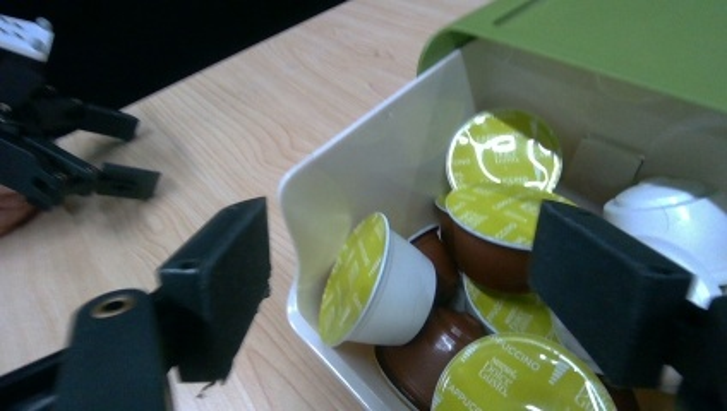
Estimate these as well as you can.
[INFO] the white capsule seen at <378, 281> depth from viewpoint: 12.8cm
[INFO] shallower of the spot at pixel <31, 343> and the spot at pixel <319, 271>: The spot at pixel <319, 271>
